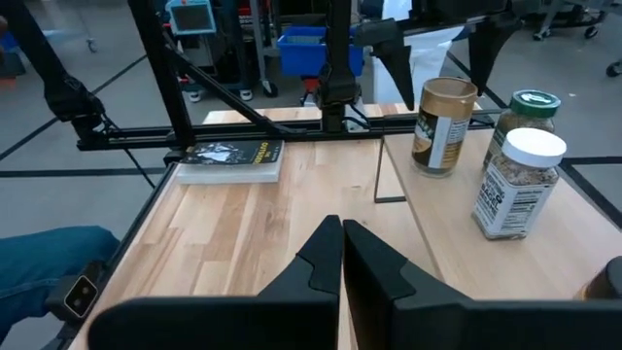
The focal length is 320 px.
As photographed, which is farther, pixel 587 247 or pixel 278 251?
pixel 278 251

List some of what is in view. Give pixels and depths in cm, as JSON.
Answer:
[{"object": "white-lidded jar", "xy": [514, 180], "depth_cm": 27.4}]

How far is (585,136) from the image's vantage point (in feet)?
6.67

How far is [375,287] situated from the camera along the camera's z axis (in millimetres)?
68

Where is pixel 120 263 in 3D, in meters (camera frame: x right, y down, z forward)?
(-0.309, 0.137, 0.504)

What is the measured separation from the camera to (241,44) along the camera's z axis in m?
2.48

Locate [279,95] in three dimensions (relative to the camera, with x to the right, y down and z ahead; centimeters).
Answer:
(-28.8, -71.1, 270.9)

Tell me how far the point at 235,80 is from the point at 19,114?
1.88 metres

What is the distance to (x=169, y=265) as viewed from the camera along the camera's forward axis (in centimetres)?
49.6

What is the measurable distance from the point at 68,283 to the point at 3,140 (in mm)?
2829

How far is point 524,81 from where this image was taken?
107.95 inches

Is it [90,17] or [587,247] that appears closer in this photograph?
[587,247]

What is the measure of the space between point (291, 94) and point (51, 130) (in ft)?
6.26

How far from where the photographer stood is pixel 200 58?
2.64 m

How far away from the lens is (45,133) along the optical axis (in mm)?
2413

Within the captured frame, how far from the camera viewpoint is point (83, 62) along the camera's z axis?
362.5 centimetres

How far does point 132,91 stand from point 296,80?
1556mm

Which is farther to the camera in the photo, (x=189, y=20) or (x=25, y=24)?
(x=189, y=20)
